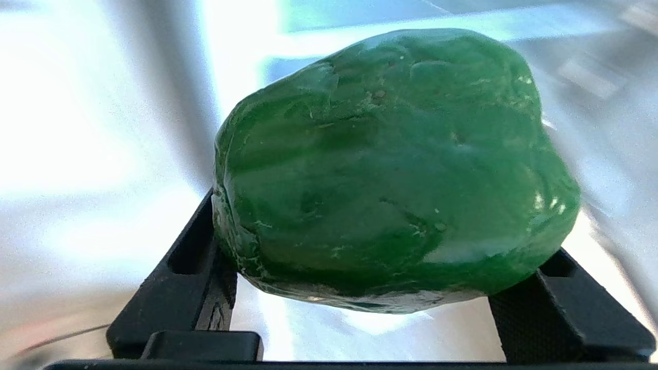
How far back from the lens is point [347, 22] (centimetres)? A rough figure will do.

36 cm

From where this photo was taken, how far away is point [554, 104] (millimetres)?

527 mm

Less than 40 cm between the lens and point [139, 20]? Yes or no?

yes

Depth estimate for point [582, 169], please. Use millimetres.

521 mm

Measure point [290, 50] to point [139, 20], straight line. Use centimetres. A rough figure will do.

14 cm

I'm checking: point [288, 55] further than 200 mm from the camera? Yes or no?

yes

